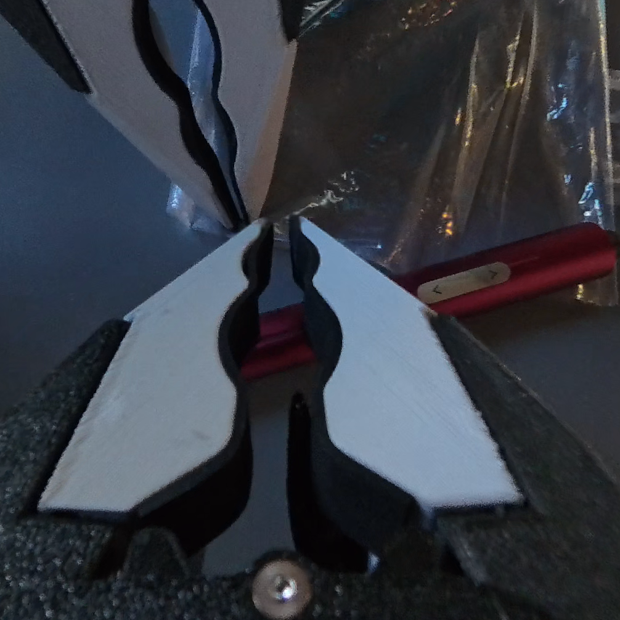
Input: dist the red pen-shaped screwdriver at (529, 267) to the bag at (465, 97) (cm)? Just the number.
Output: 7.5
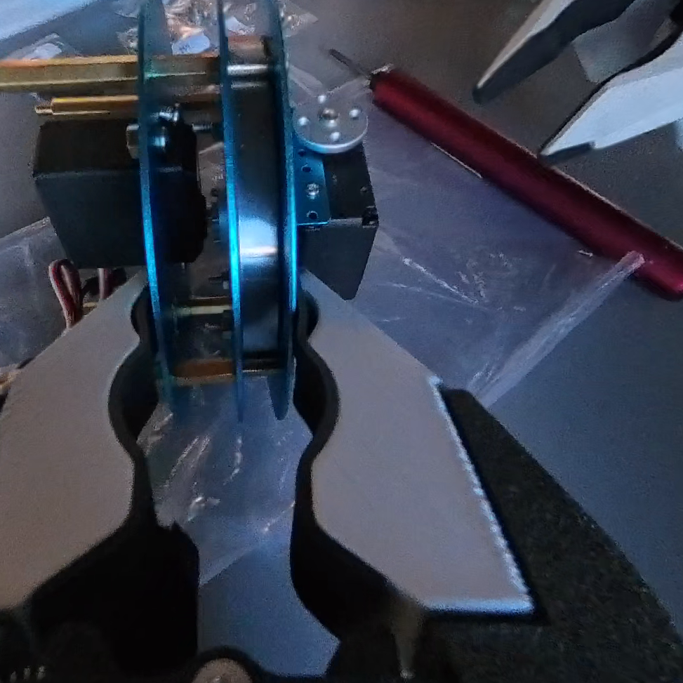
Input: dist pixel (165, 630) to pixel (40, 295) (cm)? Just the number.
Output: 12.8
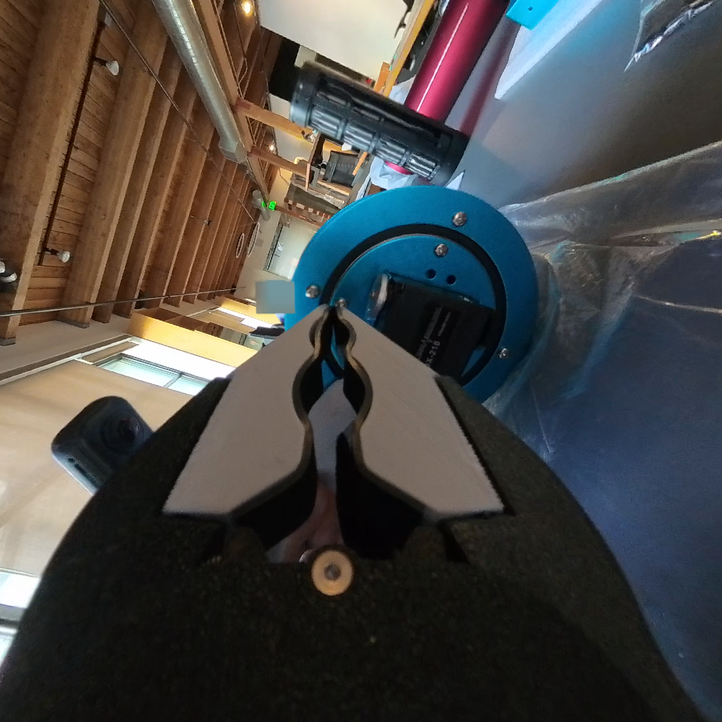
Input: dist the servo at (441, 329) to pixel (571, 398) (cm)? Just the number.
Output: 5.7
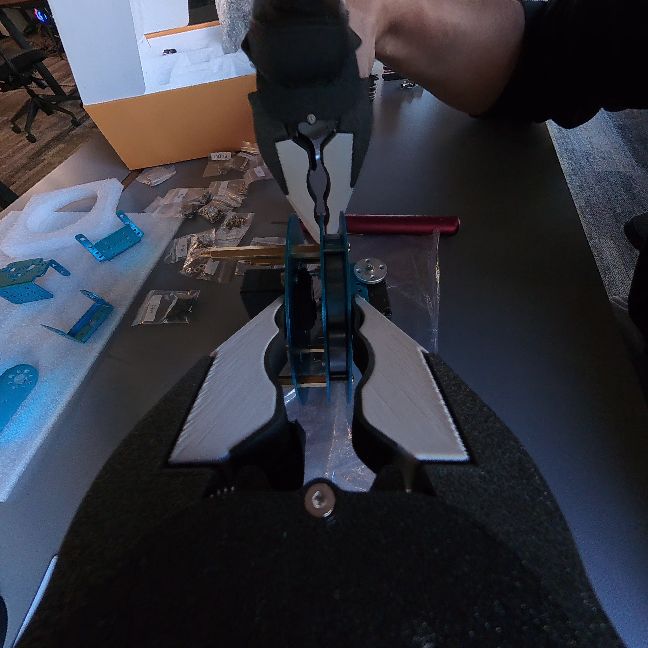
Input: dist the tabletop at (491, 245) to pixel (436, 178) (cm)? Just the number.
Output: 12.6
